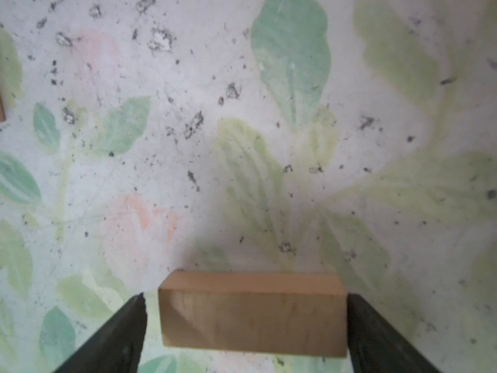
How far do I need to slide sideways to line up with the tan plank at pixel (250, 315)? 0.3 centimetres right, roughly.
